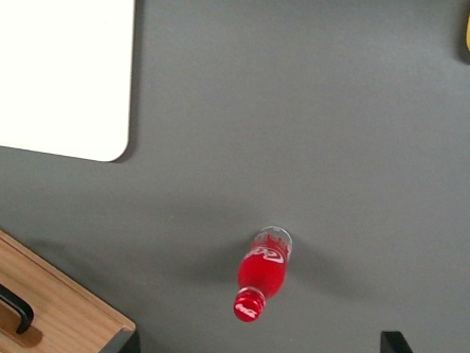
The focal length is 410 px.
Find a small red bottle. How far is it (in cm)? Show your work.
Location: (266, 262)
Edge pixels: (240, 264), (282, 285)
Size in the image = √((282 − 240)² + (285 − 264)²) = 47 px
True size ≈ 5.2 cm
Depth = focal length × true size ÷ size in the image = 410 × 5.2 ÷ 47 = 45.4 cm
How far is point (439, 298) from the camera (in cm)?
56.5
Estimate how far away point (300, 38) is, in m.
0.505
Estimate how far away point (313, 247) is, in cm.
56.5
